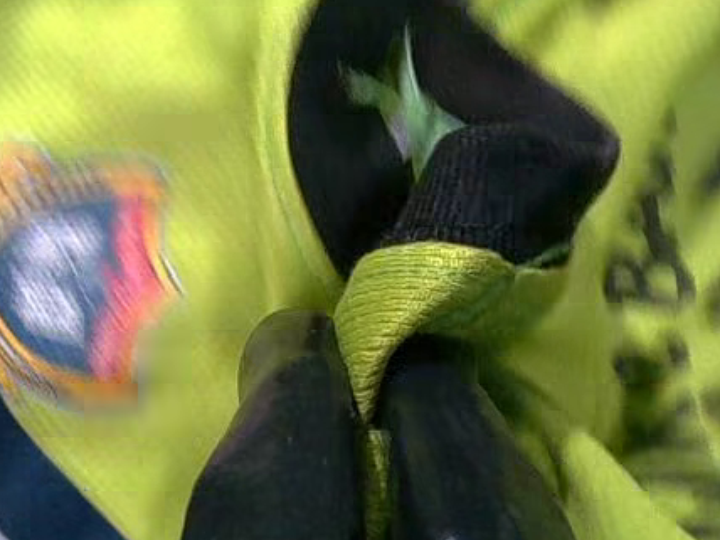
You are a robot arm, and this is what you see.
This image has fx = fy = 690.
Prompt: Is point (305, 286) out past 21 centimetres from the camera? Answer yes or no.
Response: No

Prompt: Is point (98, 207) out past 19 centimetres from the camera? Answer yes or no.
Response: No

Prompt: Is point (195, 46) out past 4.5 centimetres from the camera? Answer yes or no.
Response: Yes

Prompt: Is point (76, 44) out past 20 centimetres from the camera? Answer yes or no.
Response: No

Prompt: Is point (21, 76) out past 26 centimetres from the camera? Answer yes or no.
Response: No

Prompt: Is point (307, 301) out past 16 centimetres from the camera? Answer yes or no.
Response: No

